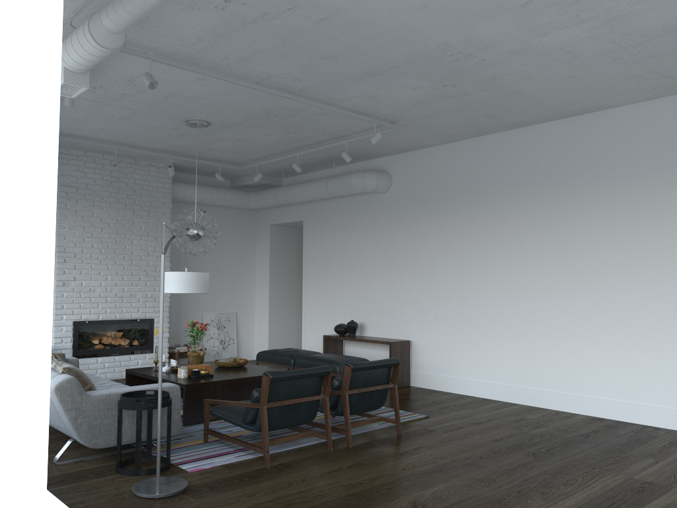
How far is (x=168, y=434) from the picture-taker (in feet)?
14.1

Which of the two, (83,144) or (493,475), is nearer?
(493,475)

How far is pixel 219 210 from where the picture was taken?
33.7 feet

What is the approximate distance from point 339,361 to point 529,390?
2196 millimetres

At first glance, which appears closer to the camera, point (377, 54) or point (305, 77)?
point (377, 54)

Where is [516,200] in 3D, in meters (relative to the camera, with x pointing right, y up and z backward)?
(2.10, 0.64, -6.92)

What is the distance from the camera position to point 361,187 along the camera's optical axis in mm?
8323

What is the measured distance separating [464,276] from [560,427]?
2.31 meters

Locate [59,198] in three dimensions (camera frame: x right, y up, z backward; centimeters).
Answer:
(-377, 75, -791)

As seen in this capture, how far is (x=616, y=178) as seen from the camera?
6079 mm

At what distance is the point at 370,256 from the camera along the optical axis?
8.64 meters

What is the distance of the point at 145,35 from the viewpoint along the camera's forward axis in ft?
14.5

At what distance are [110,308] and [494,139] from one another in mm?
5717

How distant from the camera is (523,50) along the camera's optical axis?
4.67 m

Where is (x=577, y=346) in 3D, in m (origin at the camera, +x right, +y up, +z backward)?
(2.57, -1.00, -6.31)

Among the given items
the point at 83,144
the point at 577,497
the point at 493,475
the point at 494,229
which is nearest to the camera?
the point at 577,497

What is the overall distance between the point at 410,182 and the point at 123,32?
17.0 ft

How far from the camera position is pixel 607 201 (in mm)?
6134

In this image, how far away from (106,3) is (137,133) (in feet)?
11.6

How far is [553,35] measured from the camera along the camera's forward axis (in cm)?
439

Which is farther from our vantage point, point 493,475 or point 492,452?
point 492,452

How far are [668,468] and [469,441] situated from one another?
151 centimetres

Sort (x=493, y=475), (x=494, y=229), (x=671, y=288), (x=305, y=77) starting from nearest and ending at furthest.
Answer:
(x=493, y=475) → (x=305, y=77) → (x=671, y=288) → (x=494, y=229)
